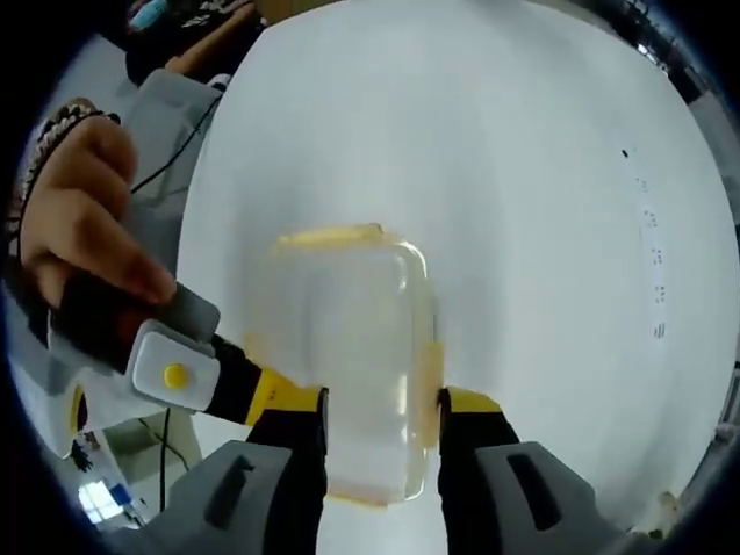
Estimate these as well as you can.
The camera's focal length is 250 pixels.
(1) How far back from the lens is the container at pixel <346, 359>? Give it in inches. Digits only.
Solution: 8
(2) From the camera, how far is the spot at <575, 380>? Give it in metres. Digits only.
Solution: 0.15
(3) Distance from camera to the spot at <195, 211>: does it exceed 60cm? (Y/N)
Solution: N
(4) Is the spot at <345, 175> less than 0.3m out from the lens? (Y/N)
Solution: Y
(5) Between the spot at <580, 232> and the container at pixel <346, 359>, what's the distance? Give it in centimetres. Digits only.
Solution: 24
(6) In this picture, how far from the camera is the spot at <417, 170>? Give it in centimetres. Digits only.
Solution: 20
